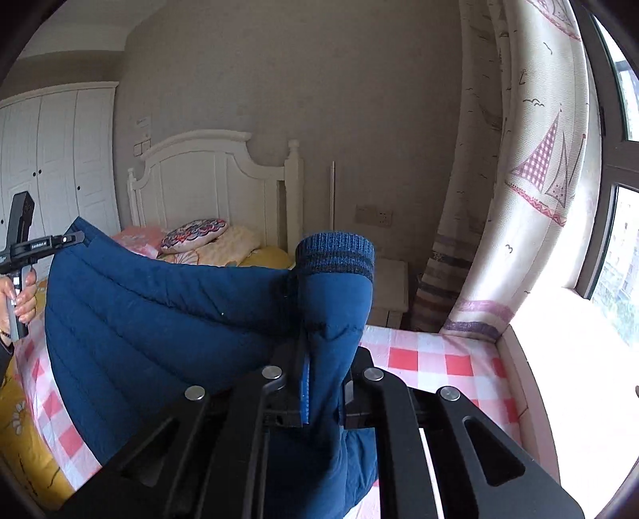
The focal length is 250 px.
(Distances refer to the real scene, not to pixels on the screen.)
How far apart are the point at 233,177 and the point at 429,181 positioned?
99.2 cm

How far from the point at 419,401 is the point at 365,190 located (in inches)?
43.72

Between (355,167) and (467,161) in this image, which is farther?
(355,167)

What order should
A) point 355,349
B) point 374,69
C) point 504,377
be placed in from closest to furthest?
point 355,349
point 504,377
point 374,69

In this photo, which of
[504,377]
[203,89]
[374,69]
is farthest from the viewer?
[203,89]

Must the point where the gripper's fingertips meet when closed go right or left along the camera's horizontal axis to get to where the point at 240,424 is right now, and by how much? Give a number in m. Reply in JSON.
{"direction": "left", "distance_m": 0.022}

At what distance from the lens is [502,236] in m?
0.331

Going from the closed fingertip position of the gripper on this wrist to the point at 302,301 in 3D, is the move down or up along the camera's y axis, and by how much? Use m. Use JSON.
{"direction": "up", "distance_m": 0.021}

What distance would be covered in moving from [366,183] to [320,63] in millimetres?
656

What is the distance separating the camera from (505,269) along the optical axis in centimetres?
35.6

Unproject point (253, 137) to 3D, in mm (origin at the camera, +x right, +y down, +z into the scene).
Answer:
(-356, -660, 1144)

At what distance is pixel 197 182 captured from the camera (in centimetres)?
130.0

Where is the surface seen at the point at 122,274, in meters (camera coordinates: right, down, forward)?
(-0.162, 0.009, 0.152)

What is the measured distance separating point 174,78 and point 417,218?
1.808m

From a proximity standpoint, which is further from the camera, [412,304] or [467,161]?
[412,304]

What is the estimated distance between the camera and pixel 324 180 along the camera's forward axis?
1.134 m

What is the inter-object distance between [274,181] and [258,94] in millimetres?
503

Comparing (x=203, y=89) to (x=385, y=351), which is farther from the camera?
(x=203, y=89)

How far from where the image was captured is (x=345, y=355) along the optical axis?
0.277 feet

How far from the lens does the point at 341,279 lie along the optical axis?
0.094 metres

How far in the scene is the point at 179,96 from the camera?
115.6 centimetres

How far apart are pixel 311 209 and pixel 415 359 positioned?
0.935 metres

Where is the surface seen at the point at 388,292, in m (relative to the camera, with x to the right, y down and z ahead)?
(0.254, 0.109, 0.910)

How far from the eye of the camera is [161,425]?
0.151 ft

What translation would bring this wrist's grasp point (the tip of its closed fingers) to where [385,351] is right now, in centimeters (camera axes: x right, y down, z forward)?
(12.3, 13.4, 31.5)

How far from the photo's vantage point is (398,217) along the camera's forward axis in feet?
3.605

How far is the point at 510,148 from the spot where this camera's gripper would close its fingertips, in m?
0.394
